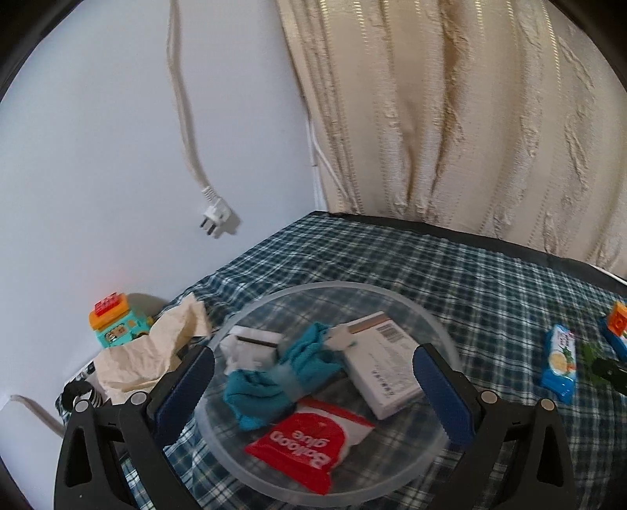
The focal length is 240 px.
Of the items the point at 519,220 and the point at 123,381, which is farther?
the point at 519,220

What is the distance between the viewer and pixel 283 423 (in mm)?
147

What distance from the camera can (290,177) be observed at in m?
0.507

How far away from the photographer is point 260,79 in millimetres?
354

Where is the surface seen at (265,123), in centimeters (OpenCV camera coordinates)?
(-9.9, -30.1, 40.6)

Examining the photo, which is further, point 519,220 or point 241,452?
point 519,220

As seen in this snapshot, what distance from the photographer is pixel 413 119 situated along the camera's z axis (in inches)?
13.17

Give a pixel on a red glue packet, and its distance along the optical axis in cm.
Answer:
[314,436], 13.7 cm

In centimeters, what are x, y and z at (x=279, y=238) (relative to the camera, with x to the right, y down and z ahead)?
(-7.2, -7.3, 48.3)

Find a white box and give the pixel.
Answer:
(384, 361)

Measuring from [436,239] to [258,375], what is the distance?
1.308ft

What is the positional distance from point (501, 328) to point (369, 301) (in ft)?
0.554

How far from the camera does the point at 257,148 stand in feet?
1.351

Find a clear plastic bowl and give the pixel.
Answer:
(427, 322)

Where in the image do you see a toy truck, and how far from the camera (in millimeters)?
(118, 326), 227 millimeters

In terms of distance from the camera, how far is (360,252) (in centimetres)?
39.8

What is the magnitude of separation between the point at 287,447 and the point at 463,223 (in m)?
0.486

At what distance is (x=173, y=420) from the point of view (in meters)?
0.060

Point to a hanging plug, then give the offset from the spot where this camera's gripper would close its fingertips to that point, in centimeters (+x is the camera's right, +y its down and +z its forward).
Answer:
(216, 214), offset (-15.6, -13.0, 22.0)

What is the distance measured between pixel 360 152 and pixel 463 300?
1.072 feet

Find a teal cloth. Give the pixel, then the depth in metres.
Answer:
(282,377), 0.165 metres

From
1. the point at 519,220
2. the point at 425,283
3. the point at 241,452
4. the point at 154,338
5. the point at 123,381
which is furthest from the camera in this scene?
the point at 519,220

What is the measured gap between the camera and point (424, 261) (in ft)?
1.164
